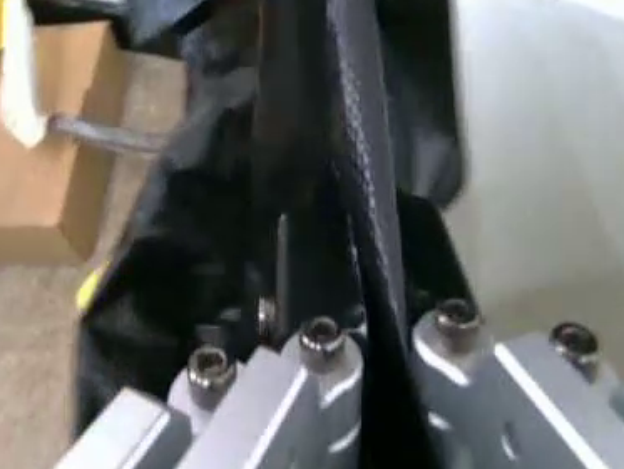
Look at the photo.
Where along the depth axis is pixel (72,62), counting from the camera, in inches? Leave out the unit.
21.4
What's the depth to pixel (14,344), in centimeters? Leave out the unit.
49.5
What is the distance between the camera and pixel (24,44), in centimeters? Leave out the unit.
50.3
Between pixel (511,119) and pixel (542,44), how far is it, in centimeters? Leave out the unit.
3.8
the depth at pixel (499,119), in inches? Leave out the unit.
10.8
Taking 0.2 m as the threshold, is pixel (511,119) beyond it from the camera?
Yes
